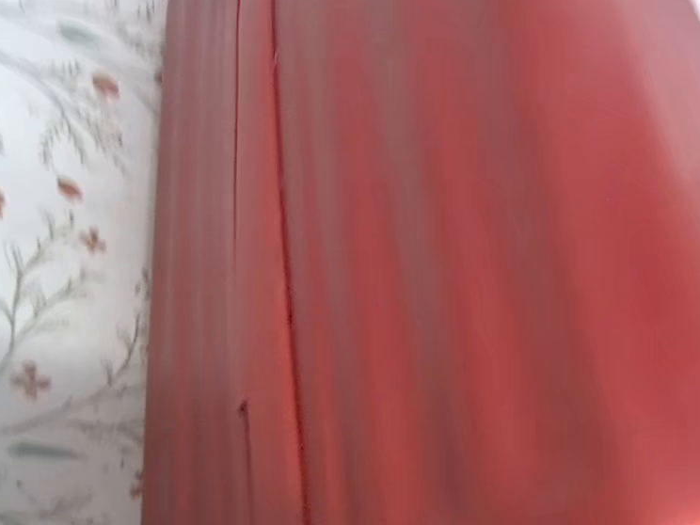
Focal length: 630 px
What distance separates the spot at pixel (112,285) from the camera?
317 mm.

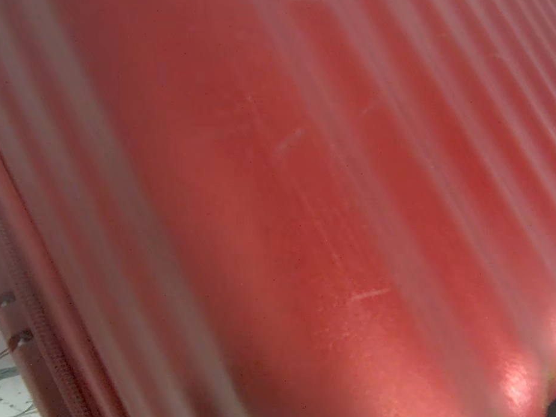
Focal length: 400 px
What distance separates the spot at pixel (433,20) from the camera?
127 mm.

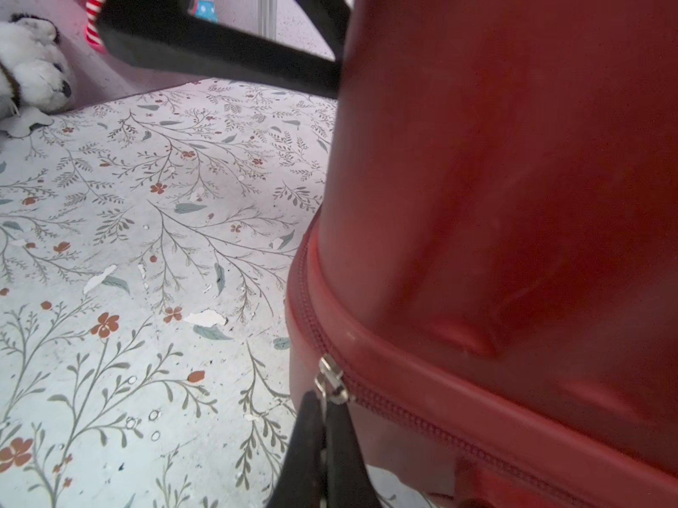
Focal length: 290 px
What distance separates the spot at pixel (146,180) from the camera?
317 mm.

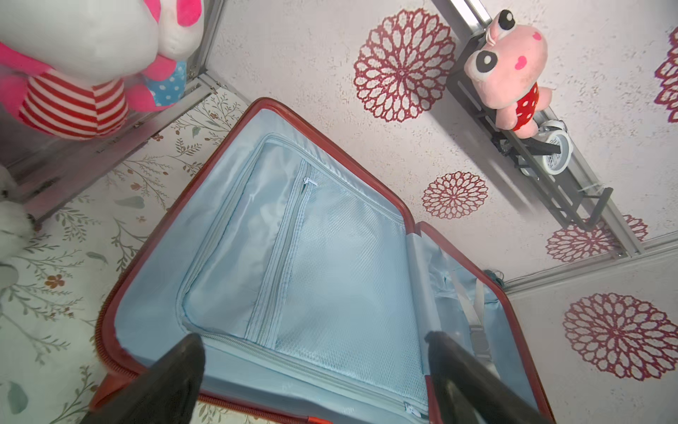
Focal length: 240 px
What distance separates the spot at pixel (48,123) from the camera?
242 mm.

